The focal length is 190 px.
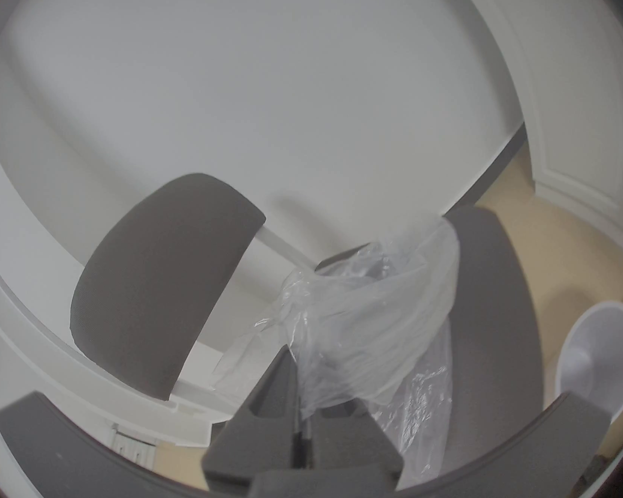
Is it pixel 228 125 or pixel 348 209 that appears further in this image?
pixel 348 209

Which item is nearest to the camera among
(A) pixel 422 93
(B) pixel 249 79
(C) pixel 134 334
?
(C) pixel 134 334

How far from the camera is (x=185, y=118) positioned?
38.3cm

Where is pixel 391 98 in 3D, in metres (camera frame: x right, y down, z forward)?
(0.239, -0.431, 0.447)

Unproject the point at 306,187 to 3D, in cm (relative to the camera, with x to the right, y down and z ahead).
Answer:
(-1.3, -17.8, 54.0)

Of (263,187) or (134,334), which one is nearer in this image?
(134,334)

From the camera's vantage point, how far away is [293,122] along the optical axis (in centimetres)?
44.7

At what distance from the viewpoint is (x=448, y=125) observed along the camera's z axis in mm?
505

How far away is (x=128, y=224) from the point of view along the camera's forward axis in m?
0.226

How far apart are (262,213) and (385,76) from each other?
521mm

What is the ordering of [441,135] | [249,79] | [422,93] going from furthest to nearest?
[441,135] > [422,93] > [249,79]

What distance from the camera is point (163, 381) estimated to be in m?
0.191

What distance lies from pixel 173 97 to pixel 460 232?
693mm

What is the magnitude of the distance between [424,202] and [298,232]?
0.464 metres

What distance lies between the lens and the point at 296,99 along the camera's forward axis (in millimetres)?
418

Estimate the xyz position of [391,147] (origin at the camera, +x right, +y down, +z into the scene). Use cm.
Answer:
(24.5, -30.4, 52.0)

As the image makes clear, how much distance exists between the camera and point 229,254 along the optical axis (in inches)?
12.66

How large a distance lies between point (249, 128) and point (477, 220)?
52.7 cm

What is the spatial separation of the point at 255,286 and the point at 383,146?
0.632 metres

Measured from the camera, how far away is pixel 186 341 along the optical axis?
236mm

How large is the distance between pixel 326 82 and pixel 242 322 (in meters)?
0.727

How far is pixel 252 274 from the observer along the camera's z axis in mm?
655

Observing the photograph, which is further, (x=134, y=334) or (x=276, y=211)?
(x=276, y=211)
